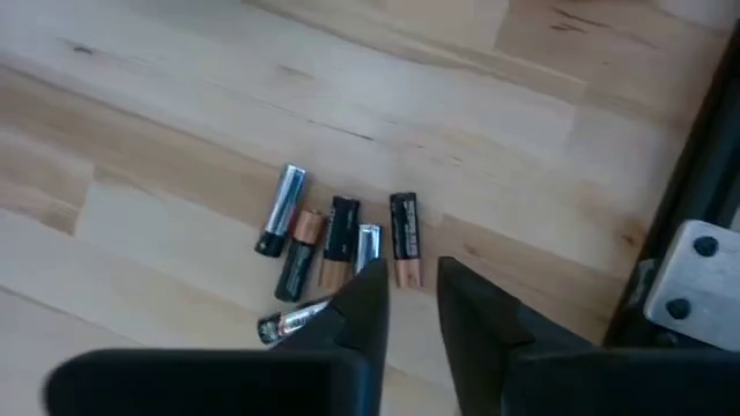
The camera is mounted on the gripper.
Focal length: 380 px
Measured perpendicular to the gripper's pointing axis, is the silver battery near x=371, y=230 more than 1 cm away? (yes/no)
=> Yes.
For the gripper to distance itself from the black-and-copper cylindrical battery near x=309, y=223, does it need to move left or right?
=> right
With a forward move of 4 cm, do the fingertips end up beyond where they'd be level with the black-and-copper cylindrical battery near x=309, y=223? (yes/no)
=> No.
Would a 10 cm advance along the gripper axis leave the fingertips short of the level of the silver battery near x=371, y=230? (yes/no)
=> No.
